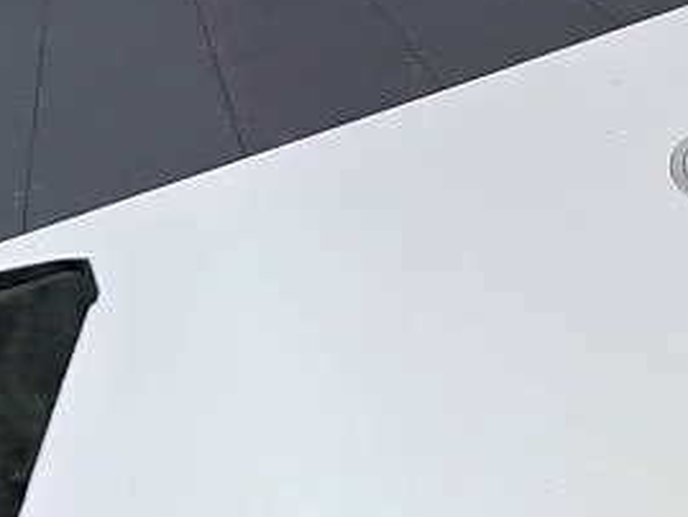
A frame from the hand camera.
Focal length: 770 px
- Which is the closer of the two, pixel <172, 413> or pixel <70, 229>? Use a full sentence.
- Between pixel <172, 413> and pixel <70, 229>, the one more in the foreground is pixel <172, 413>.
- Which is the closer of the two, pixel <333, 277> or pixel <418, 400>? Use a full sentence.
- Between pixel <333, 277> and pixel <418, 400>, the one more in the foreground is pixel <418, 400>.
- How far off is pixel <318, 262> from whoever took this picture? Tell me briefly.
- Pixel <318, 262> appears at a camera distance of 33.4 cm.
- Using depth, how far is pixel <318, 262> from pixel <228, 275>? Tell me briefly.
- The straight-line distance between pixel <318, 262> and pixel <228, 275> is 3.9 cm.
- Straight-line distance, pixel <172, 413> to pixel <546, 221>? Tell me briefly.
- As the crow flies, pixel <172, 413> to pixel <546, 221> is 15.9 cm.
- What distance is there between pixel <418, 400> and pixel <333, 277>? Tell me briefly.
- The distance from pixel <418, 400> to pixel <333, 277> is 7.9 cm.
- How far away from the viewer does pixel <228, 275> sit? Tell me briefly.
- The scene depth at pixel <228, 275> is 34.5 cm.
